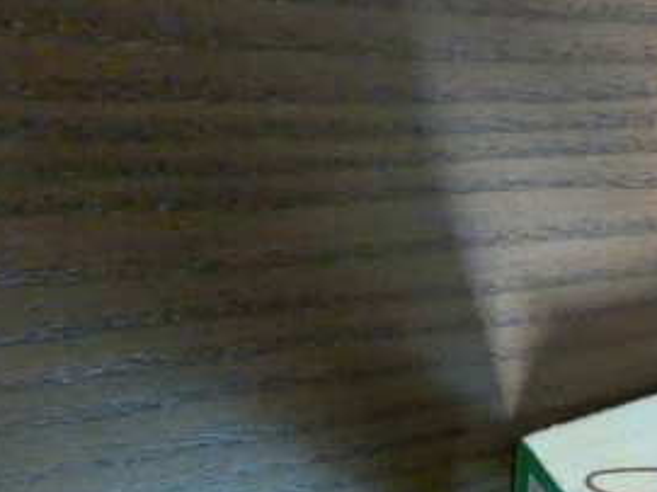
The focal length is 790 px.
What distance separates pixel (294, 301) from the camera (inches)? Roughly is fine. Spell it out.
three inches

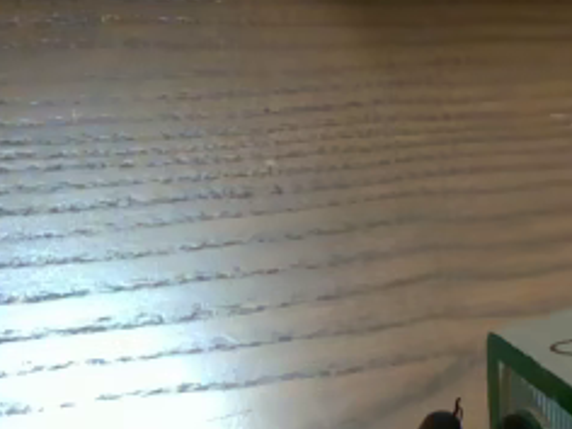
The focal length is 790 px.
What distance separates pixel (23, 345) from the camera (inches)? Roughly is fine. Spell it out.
seven inches

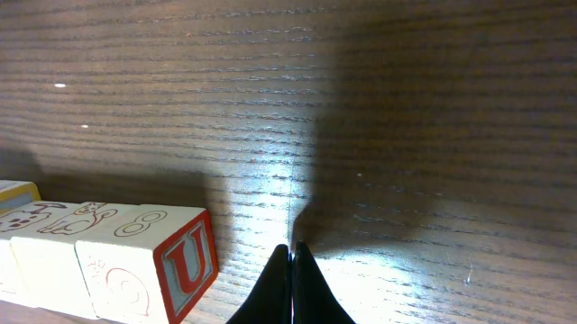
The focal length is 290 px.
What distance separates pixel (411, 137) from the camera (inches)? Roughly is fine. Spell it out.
three inches

